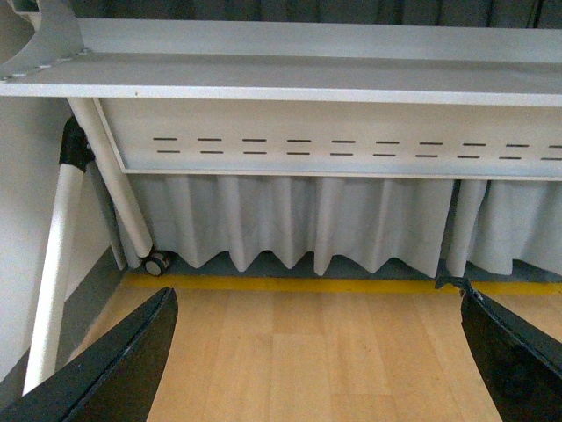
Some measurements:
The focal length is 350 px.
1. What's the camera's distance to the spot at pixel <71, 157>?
635 mm
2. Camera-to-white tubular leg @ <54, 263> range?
583 mm
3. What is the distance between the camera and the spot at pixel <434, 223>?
820 mm
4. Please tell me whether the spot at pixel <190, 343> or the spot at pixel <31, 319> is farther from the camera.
the spot at pixel <190, 343>
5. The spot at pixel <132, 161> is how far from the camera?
758 mm
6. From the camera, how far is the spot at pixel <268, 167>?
783 mm
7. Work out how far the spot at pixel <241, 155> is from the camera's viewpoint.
770 mm
